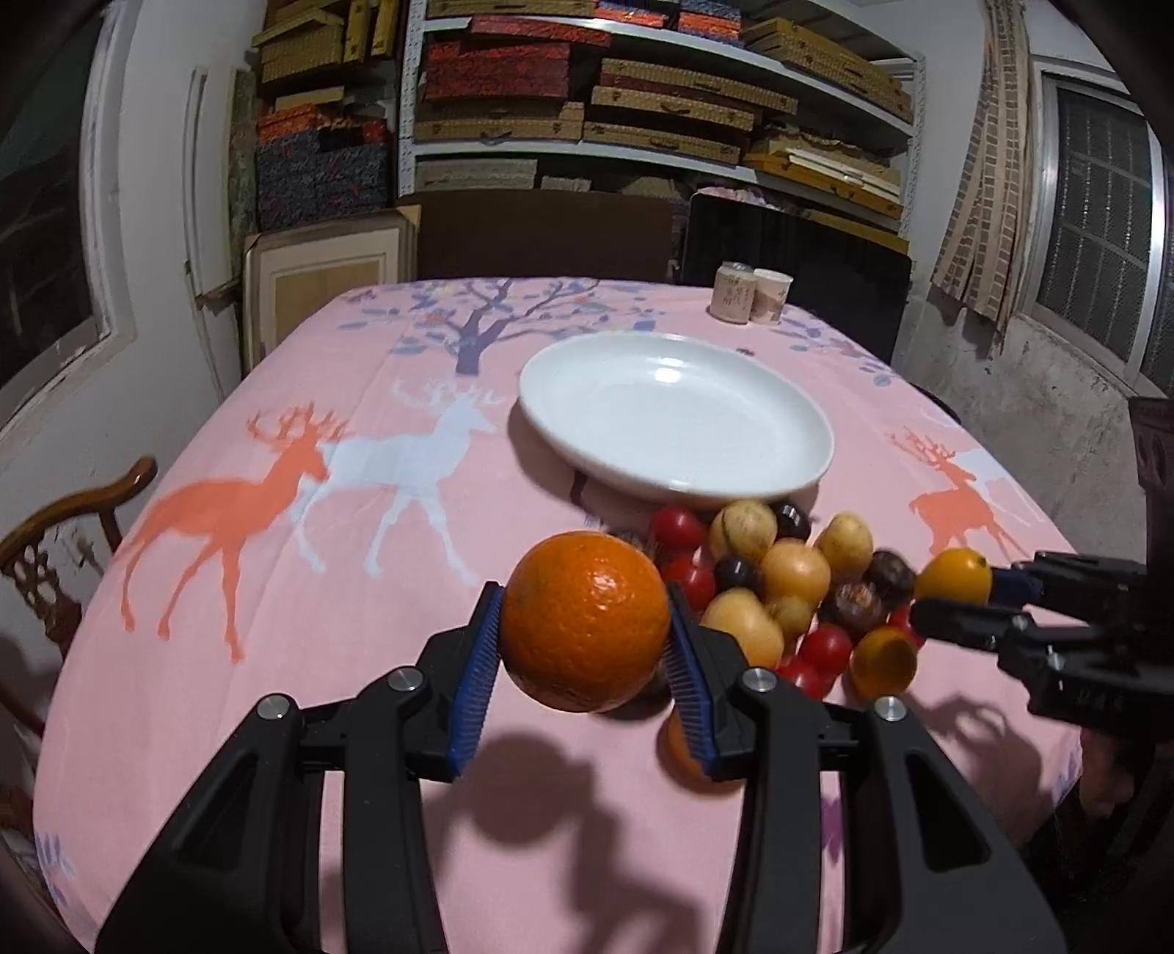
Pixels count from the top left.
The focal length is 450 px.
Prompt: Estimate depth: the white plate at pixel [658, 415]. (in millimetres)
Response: 373 millimetres.

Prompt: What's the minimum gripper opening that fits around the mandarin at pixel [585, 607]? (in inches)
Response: 1.5 inches.

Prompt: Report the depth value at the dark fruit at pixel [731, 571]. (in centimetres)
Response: 22.0 centimetres.

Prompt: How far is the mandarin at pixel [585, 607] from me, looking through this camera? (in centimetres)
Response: 9.2 centimetres.

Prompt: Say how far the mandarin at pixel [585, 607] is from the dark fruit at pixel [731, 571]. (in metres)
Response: 0.150 metres.

